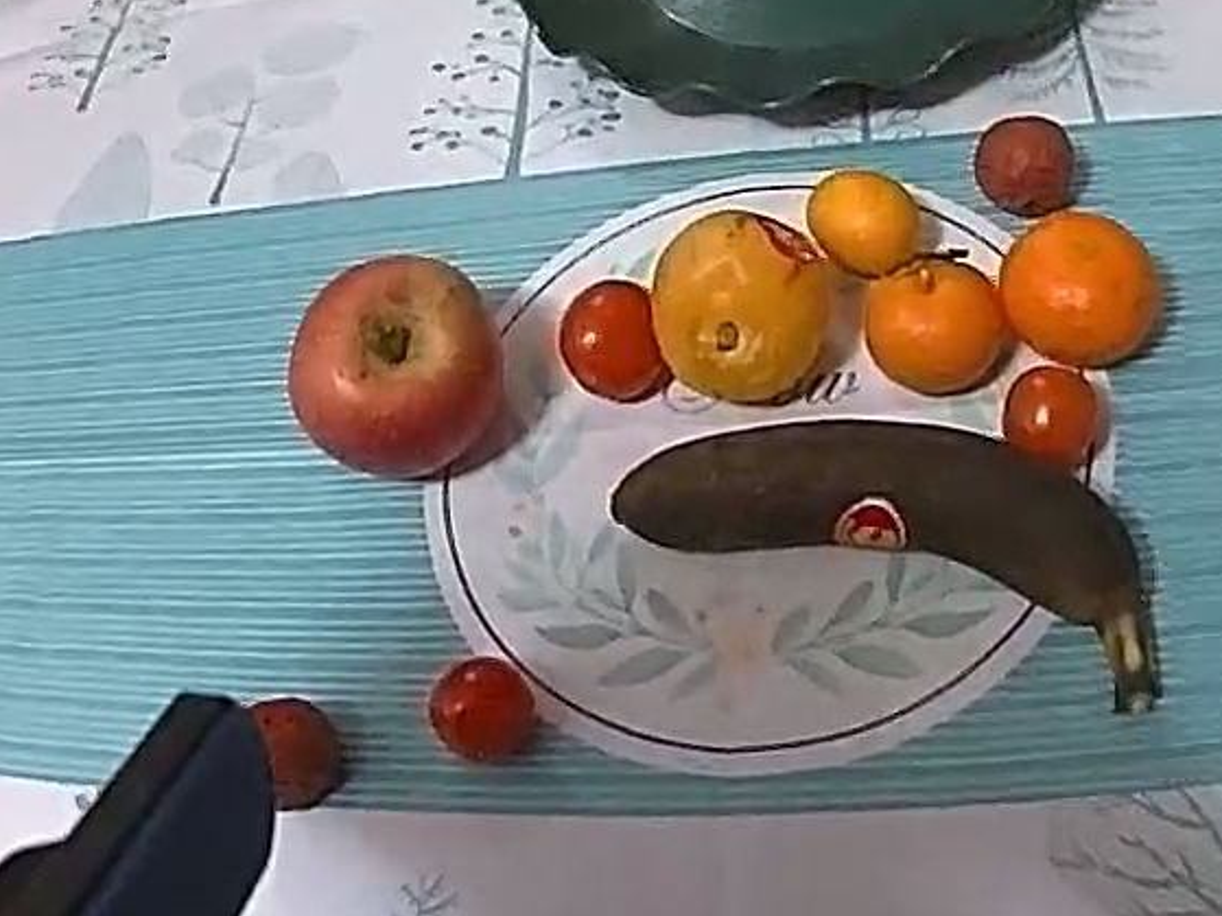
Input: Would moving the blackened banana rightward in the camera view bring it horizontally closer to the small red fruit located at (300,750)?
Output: No.
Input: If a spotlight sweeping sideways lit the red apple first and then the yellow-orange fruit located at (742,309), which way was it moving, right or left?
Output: Right.
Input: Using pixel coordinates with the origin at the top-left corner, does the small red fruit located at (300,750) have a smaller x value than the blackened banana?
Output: Yes.
